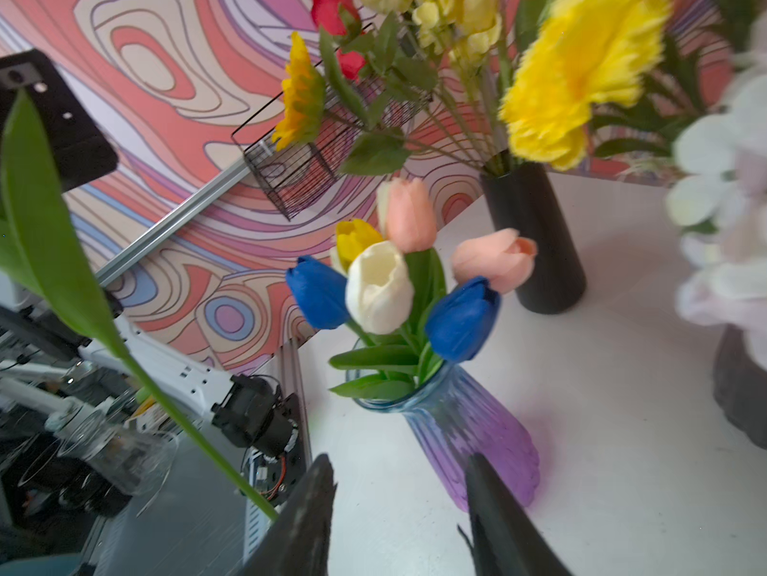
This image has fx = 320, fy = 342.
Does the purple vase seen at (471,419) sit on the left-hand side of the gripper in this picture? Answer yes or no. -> no
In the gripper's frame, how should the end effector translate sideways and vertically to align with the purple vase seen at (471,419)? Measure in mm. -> right 63 millimetres, then down 135 millimetres
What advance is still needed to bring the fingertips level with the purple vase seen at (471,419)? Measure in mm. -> 143 millimetres
